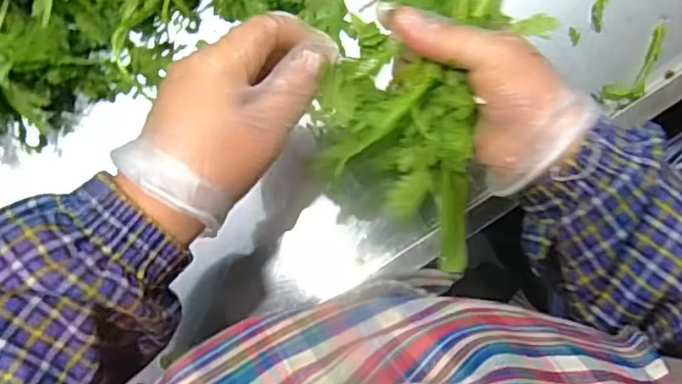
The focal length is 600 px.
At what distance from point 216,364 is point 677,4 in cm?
44.2

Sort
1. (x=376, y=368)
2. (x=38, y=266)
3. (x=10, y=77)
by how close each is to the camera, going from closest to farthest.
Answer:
(x=376, y=368) < (x=38, y=266) < (x=10, y=77)

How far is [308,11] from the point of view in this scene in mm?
453

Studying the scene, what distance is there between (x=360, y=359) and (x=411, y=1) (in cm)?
18.4

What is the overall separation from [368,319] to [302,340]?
29 mm

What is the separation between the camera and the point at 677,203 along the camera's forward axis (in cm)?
28.2

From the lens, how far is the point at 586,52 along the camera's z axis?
45.9cm

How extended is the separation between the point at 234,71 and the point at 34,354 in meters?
0.15

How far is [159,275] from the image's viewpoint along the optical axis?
0.29 meters

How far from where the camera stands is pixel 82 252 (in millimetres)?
269

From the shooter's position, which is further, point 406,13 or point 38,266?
point 406,13

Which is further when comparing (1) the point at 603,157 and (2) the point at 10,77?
(2) the point at 10,77

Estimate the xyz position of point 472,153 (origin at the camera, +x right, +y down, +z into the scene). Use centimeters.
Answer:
(7.4, -2.2, 32.3)

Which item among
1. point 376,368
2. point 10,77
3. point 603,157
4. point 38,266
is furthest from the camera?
point 10,77

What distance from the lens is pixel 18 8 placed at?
1.407ft

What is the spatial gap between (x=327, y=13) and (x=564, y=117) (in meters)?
0.23

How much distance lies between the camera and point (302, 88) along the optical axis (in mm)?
314

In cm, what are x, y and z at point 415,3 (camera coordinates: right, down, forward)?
(4.0, -10.0, 31.0)

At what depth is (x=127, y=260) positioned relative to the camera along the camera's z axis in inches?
10.98

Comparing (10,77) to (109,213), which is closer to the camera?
(109,213)

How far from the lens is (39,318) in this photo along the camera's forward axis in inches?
10.73

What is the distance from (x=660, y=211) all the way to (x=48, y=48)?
39.5 cm

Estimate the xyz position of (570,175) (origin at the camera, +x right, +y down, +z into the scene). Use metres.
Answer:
(0.117, -0.008, 0.290)
